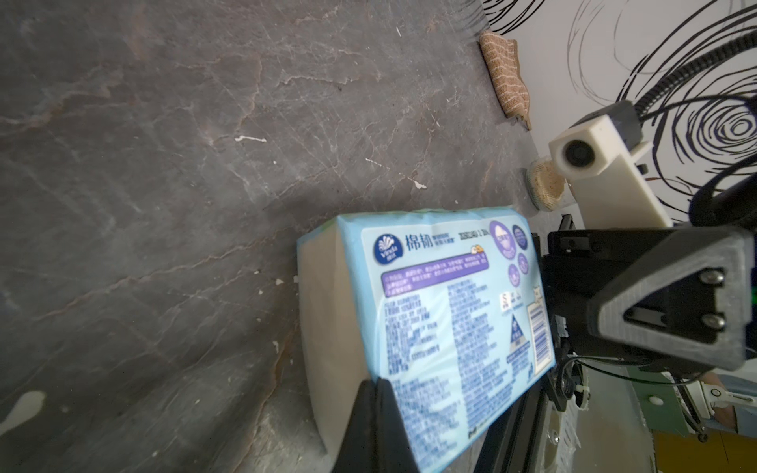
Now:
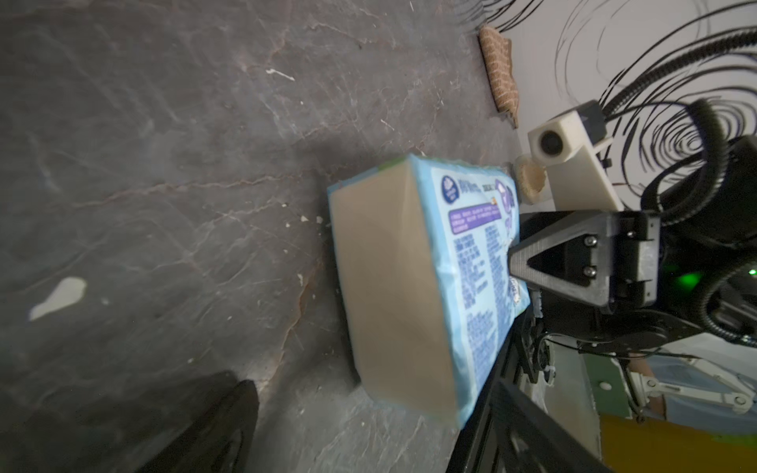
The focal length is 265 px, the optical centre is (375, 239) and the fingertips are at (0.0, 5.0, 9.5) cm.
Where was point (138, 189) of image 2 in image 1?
[99, 288]
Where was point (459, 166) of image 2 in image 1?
[426, 214]
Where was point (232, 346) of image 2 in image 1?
[200, 430]
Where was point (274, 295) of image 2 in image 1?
[246, 369]
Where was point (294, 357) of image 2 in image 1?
[270, 430]
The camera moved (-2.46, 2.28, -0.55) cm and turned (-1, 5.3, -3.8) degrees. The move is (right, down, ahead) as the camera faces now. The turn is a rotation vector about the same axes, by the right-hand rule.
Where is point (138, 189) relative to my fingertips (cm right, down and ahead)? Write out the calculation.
Match in image 1: (99, 288)
Lens distortion: small
With the camera's turn undone = (99, 288) rotated by (1, -5.3, 3.8) degrees = (40, 267)
Parallax in x = 40 - 138 = -98 px
Pixels from centre = 40 - 375 = -335 px
Depth = (focal length * move right - pixels from centre * move ahead) / parallax = (265 * (-2.46) - (-335) * (-0.55)) / (-98) = (-651.9 - 184.25) / (-98) = -836.15 / (-98) = 8.5 cm
Right of the camera = (x - centre x) * depth / focal length = (138 - 375) * 8.5 / 265 = -7.6 cm
Down from the camera = (y - centre y) * depth / focal length = (189 - 239) * 8.5 / 265 = -1.6 cm
Offset = (right, down, depth) - fingertips = (-7.6, -1.6, 8.5) - (0.0, 5.0, 9.5) = (-7.6, -6.6, -1.0) cm
Would the fingertips close on that exact spot? no
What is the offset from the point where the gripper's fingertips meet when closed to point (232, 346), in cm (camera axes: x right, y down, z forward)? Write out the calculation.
Match in image 1: (200, 430)
Lens distortion: small
With the camera's turn undone = (200, 430) rotated by (1, -5.3, 3.8) degrees = (152, 423)
Parallax in x = 152 - 232 = -80 px
Pixels from centre = 152 - 375 = -223 px
Depth = (focal length * move right - pixels from centre * move ahead) / parallax = (265 * (-2.46) - (-223) * (-0.55)) / (-80) = (-651.9 - 122.65) / (-80) = -774.55 / (-80) = 9.7 cm
Right of the camera ~ -5.3 cm
Down from the camera ~ 3.7 cm
Offset = (right, down, depth) - fingertips = (-5.3, 3.7, 9.7) - (0.0, 5.0, 9.5) = (-5.3, -1.3, 0.2) cm
Would the fingertips close on that exact spot? no
